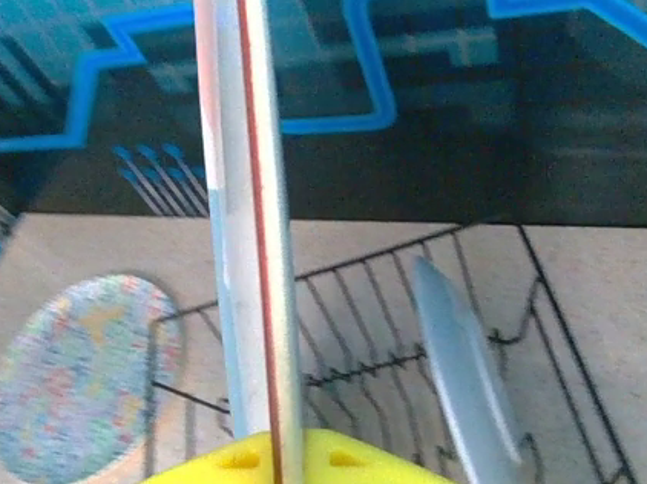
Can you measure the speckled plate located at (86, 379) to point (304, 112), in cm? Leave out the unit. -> 38.9
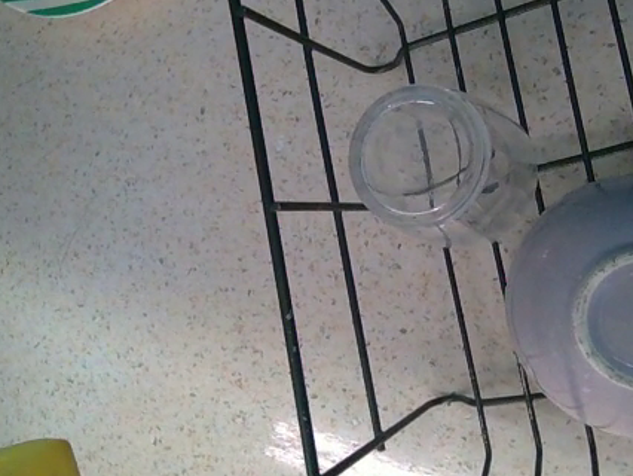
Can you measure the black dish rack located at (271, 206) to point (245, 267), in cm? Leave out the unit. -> 14.7
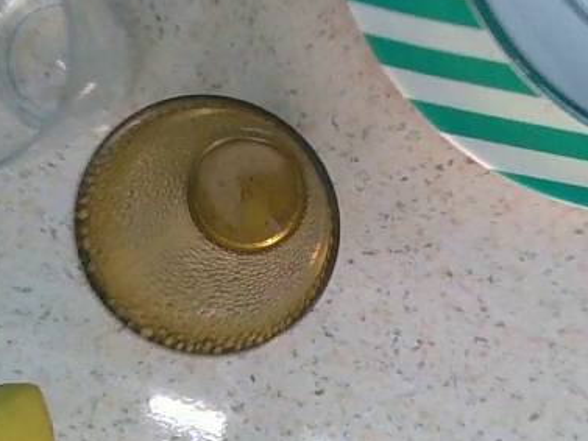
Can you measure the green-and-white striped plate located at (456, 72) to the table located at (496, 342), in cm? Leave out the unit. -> 11.3
